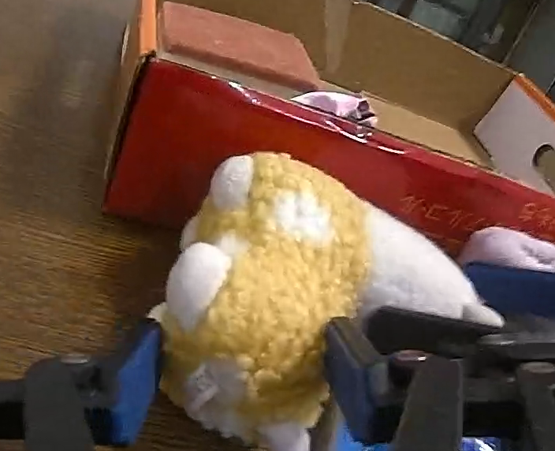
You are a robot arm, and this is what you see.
Looking through the camera, the spot at pixel (120, 253) is about 21.6cm away.
The image puts the spot at pixel (123, 248) at a depth of 21.9cm.
Relative to the camera, the spot at pixel (121, 190) sits at a depth of 22.0cm.
The camera's distance to the spot at pixel (143, 291) comes out to 20.8cm.
